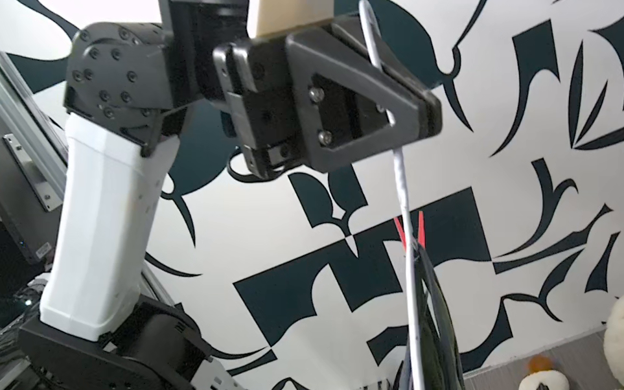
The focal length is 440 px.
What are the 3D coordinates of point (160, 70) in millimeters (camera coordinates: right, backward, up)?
(-91, -322, 70)

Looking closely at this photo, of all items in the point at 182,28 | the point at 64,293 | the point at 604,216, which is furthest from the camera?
the point at 604,216

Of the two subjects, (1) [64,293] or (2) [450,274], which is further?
(2) [450,274]

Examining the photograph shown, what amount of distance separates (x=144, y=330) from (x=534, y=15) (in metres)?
0.592

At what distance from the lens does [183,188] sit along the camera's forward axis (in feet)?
2.414

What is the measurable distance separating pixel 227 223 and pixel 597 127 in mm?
593

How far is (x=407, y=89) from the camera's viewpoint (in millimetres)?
207

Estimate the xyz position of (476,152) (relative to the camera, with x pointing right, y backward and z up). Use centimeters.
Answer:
(25.4, -65.2, 6.2)

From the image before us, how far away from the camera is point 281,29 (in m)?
0.254

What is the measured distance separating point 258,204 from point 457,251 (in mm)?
330

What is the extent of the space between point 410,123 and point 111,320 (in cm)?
32.5

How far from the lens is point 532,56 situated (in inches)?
23.55

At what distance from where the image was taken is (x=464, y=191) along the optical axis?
26.44 inches

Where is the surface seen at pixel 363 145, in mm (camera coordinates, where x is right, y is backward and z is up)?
(28, -232, 23)

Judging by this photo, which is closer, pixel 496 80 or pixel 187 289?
pixel 496 80

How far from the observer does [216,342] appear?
81.9 centimetres

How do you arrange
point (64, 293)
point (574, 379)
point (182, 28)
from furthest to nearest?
point (574, 379) → point (64, 293) → point (182, 28)

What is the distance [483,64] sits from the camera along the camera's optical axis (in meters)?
0.613

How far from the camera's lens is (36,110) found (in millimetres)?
718

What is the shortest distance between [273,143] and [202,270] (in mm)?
560

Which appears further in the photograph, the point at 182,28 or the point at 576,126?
the point at 576,126

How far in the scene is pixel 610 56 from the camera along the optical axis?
0.578 m

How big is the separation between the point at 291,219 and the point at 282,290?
0.126 metres
